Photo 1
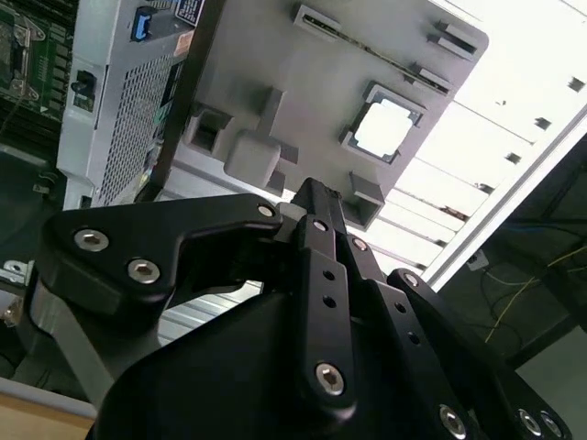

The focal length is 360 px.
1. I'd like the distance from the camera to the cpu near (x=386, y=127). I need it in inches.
Around 13.1 inches.
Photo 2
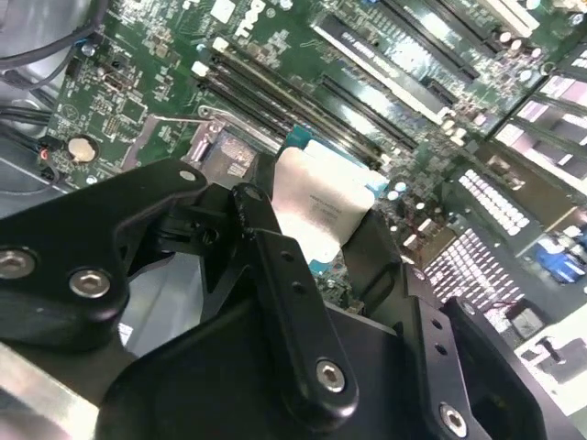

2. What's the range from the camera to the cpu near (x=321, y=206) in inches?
Around 5.8 inches.
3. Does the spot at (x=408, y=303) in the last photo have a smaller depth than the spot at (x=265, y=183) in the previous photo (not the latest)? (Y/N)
Y.
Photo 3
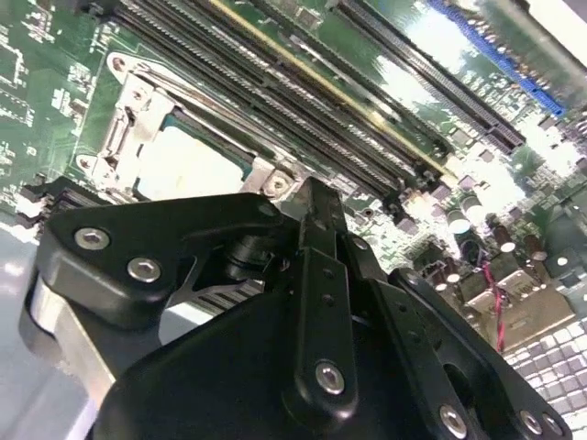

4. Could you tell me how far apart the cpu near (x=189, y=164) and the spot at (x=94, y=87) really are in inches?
Around 2.0 inches.
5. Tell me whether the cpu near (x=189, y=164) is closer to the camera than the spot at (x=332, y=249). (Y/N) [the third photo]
N.
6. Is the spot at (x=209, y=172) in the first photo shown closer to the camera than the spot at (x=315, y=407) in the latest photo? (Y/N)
N.
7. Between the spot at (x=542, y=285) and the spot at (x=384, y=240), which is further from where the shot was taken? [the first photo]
The spot at (x=542, y=285).
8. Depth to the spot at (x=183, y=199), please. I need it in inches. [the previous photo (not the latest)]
Around 3.9 inches.
